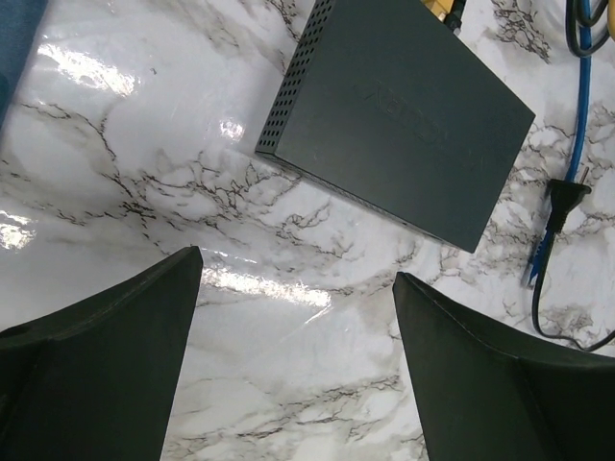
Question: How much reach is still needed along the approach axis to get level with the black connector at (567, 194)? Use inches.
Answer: 5.3

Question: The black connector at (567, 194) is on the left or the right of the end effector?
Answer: right

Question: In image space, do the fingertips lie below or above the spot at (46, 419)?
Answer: above

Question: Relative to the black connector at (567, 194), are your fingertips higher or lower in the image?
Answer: lower

